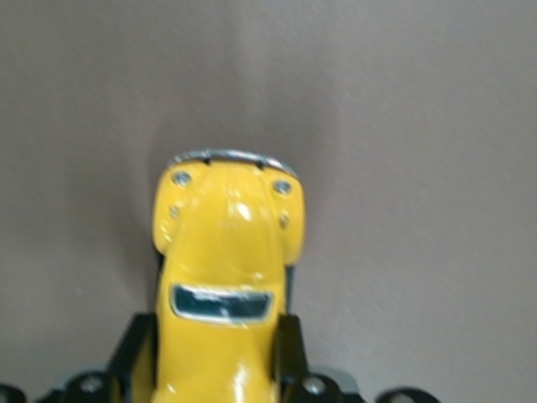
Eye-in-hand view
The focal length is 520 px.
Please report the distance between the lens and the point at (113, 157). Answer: The camera is 170 mm from the point at (113, 157).
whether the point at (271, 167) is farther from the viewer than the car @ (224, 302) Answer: Yes
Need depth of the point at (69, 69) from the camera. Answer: It's roughly 162 mm from the lens.
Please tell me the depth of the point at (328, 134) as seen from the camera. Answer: Around 173 mm.
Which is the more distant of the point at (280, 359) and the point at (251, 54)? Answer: The point at (251, 54) is farther.
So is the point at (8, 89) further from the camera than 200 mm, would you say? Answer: No
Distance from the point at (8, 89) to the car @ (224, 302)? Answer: Roughly 99 mm.
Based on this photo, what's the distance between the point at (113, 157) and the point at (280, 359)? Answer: Somewhere around 85 mm.
